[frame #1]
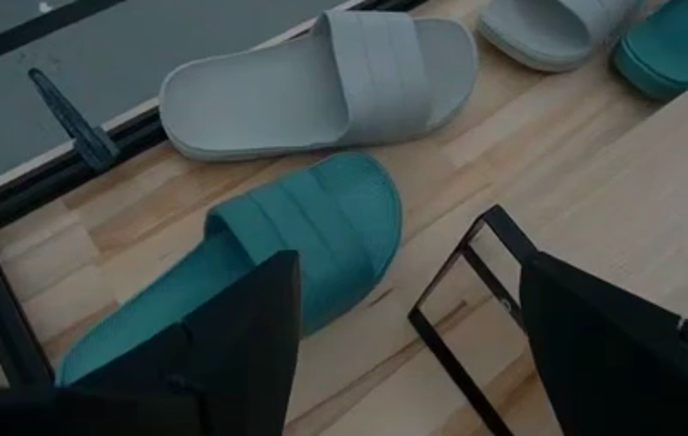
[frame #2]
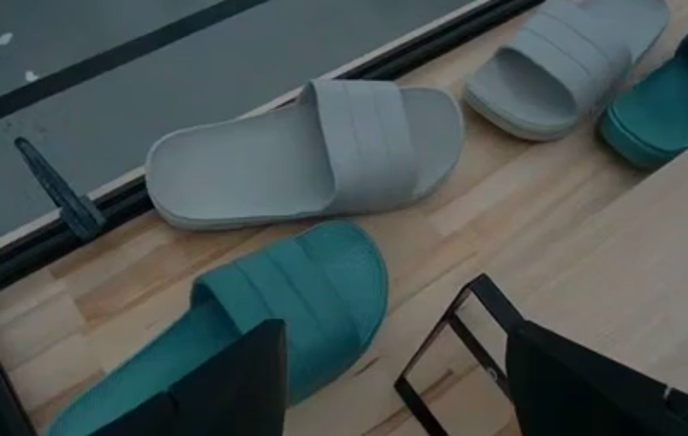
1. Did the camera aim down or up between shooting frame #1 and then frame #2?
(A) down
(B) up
(B) up
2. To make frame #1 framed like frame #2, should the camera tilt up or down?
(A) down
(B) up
(B) up
